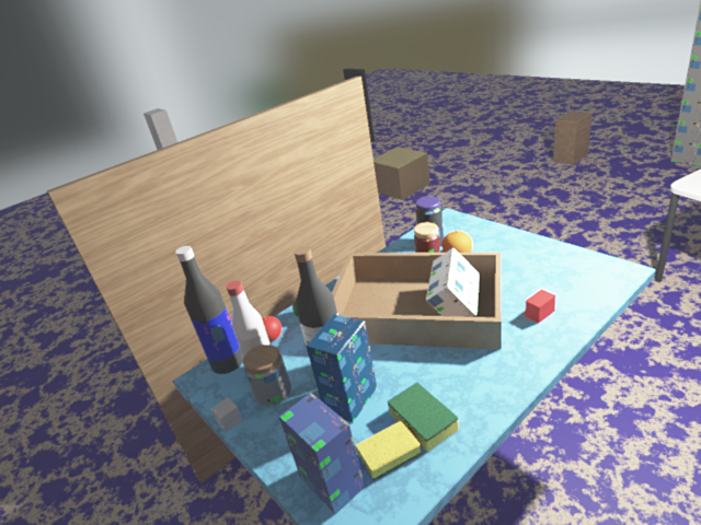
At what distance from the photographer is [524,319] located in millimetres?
1100

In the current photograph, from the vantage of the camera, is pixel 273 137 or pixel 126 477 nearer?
pixel 273 137

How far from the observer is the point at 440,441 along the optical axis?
0.865 m

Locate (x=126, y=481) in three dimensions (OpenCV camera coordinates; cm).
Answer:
(-79.1, 77.6, 177.0)

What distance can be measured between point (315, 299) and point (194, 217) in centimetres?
62.4

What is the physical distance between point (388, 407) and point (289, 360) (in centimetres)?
27.8

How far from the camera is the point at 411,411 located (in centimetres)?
89.5

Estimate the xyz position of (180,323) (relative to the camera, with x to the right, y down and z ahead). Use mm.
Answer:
(-499, 178, 1468)

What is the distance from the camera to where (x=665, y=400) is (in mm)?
1694

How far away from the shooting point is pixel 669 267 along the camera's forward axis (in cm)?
228.5

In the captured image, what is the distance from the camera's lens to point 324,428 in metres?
0.740

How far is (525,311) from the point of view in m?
1.099

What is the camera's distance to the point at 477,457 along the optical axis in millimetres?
834

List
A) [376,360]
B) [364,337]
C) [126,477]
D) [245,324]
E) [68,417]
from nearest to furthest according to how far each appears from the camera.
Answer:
[364,337] → [245,324] → [376,360] → [126,477] → [68,417]

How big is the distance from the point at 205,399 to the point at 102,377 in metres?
1.492

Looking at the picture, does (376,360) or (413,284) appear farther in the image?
(413,284)

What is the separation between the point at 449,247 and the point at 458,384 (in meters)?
0.430
